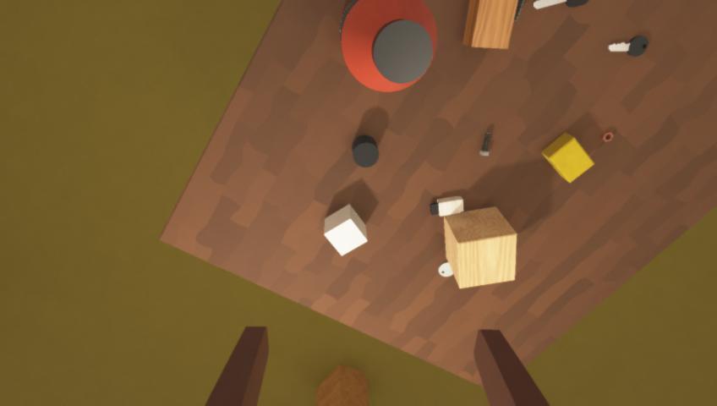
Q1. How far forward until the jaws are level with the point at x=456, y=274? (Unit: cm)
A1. 25.4 cm.

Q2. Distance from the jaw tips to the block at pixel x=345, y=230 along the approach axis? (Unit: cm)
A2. 25.9 cm.

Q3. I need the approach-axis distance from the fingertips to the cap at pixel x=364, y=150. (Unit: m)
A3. 0.265 m.

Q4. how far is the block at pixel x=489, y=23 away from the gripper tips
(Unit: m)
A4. 0.303 m.

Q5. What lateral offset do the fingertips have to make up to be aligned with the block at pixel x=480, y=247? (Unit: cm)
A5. 12.6 cm right.

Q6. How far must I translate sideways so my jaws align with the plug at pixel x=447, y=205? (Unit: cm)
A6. 10.0 cm right.

